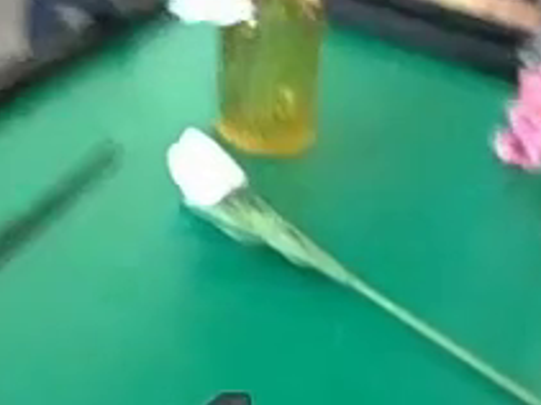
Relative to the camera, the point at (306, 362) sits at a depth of 402 millimeters.
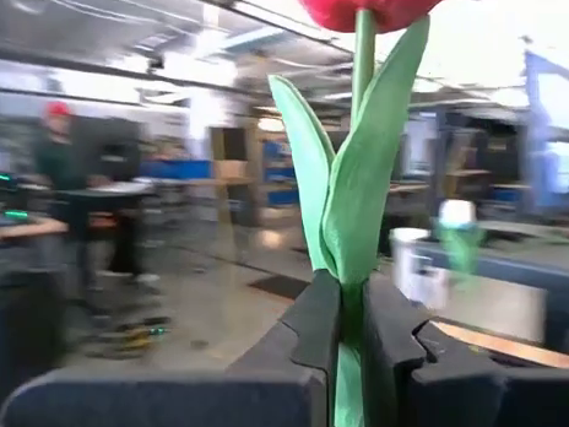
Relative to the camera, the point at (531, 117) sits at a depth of 897 millimeters.
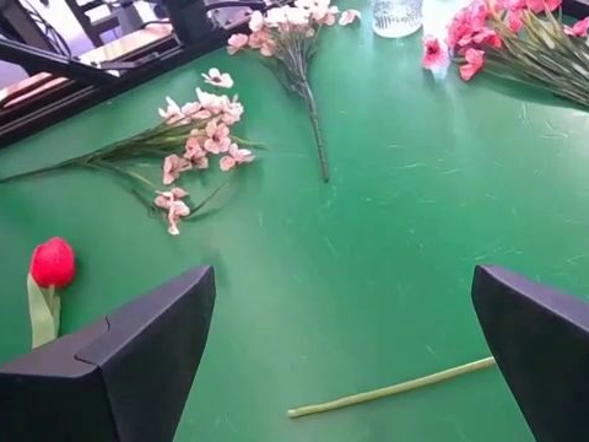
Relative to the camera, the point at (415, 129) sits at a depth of 378 millimeters.
